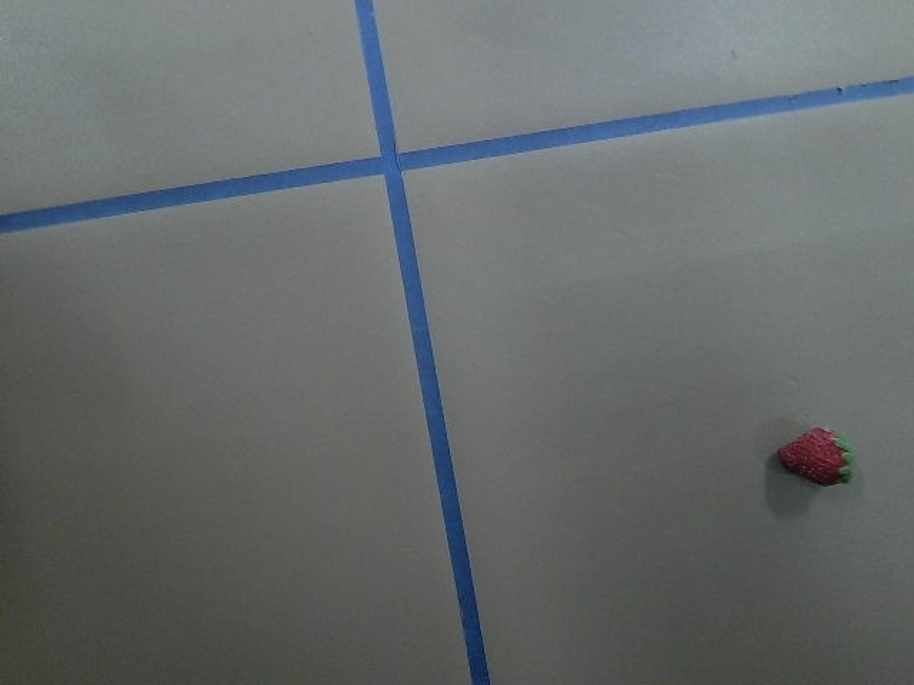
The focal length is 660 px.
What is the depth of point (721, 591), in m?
0.375
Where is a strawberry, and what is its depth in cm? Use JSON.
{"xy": [816, 454], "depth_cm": 35.5}
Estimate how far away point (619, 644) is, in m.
0.371
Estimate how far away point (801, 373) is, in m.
0.381
